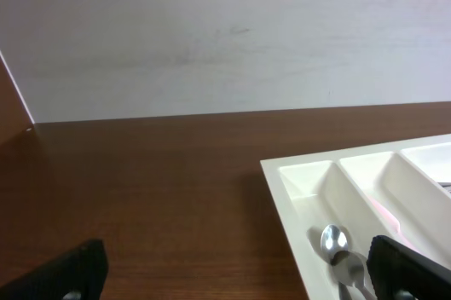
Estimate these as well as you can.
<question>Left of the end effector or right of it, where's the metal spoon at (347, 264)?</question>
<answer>right</answer>
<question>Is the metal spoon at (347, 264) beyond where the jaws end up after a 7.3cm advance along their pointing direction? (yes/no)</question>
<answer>yes</answer>
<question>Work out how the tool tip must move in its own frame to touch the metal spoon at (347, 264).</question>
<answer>10.3cm to the right, 13.8cm down, 11.9cm forward</answer>
